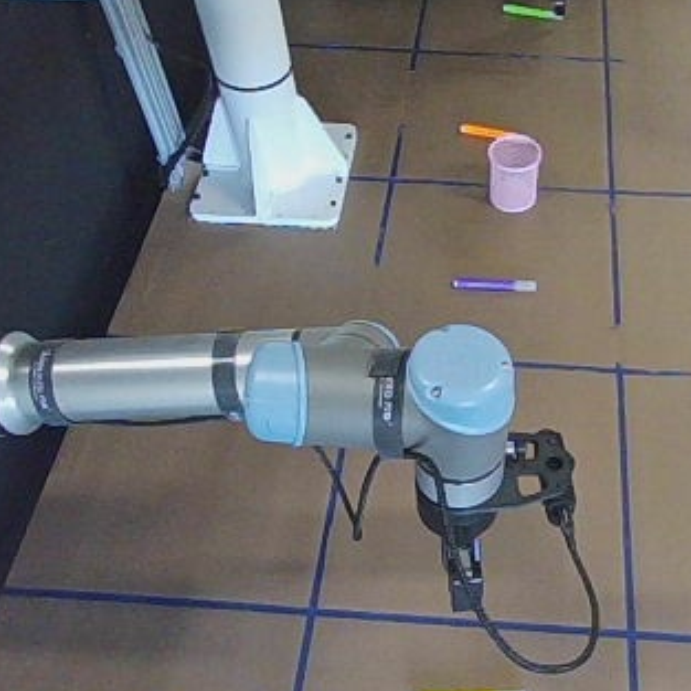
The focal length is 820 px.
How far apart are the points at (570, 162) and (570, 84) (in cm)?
23.9
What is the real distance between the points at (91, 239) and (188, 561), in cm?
65.9
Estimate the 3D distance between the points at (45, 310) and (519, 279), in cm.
74.9
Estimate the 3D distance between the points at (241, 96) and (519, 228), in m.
0.50
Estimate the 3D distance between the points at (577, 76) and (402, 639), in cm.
119.0
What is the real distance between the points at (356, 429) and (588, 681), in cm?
55.4
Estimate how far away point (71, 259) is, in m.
1.34
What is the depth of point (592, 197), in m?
1.45
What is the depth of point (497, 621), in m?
1.01
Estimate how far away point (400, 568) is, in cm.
105.7
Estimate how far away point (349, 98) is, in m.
1.62
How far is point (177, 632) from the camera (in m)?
1.01
